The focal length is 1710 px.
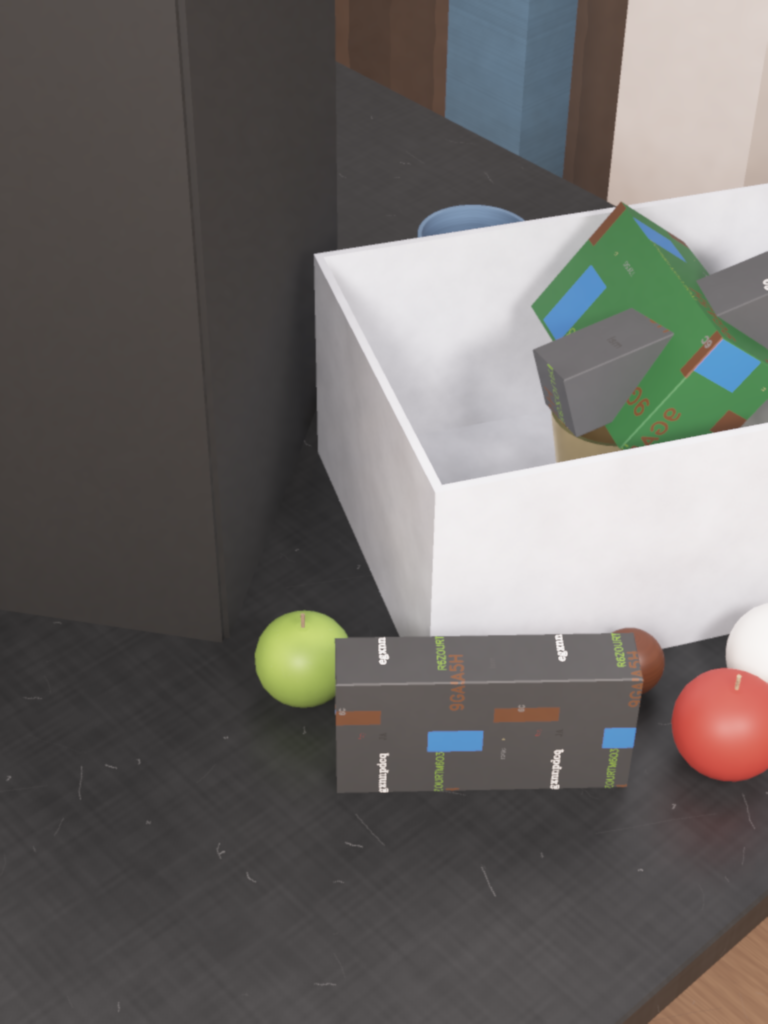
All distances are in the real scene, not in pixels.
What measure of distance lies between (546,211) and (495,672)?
67.0cm

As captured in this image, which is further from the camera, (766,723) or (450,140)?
(450,140)

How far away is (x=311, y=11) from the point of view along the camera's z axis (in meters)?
1.104

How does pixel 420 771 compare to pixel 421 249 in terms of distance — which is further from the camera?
pixel 421 249

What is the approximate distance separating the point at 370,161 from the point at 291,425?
459 mm

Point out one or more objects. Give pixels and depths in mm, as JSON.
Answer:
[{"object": "box", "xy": [665, 290], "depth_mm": 1088}]

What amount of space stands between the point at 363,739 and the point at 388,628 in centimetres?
14.8

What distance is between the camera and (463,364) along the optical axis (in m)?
1.244

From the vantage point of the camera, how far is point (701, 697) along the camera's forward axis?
100.0 cm

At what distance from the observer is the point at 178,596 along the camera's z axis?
1091mm

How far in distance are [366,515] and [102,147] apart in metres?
0.348

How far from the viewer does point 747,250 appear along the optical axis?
1.255m

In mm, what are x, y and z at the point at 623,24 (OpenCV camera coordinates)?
(358, -729, 2560)

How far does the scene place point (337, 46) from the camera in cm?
310.0

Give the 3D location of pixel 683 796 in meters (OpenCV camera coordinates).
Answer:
(0.178, 0.169, 1.017)

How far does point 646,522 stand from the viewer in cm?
103.0

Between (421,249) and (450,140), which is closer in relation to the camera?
(421,249)

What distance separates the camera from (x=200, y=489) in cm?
102.8
